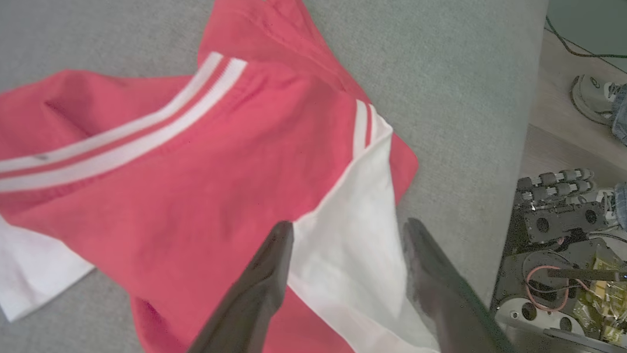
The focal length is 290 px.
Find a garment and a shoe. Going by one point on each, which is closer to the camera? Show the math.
Garment: at (151, 189), depth ≈ 16.1 cm
Shoe: at (592, 93), depth ≈ 72.8 cm
Comparison: 16.1 < 72.8
Answer: garment
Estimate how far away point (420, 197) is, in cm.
21.8
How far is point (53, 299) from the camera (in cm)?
15.7
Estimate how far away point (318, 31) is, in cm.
21.8
